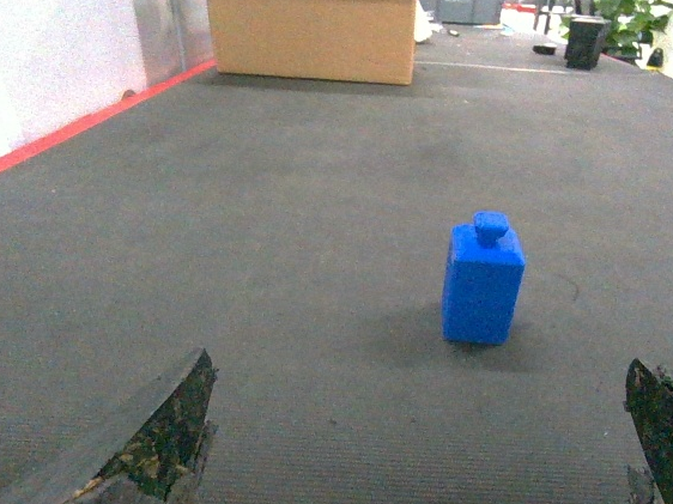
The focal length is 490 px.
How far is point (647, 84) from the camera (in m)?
1.332
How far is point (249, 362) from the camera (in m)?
0.322
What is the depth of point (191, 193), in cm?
55.0
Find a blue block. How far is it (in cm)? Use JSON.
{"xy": [483, 279], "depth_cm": 31.5}
